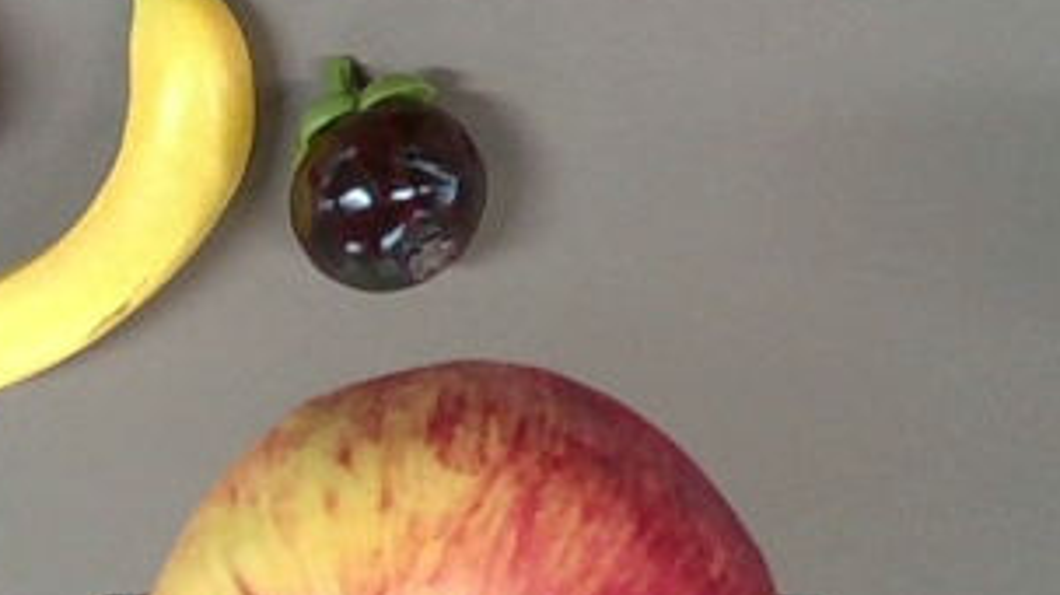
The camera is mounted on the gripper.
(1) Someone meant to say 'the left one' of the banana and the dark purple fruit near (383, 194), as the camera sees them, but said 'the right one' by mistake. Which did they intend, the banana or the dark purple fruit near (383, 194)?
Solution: The banana
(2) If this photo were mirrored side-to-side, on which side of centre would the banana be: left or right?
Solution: Right
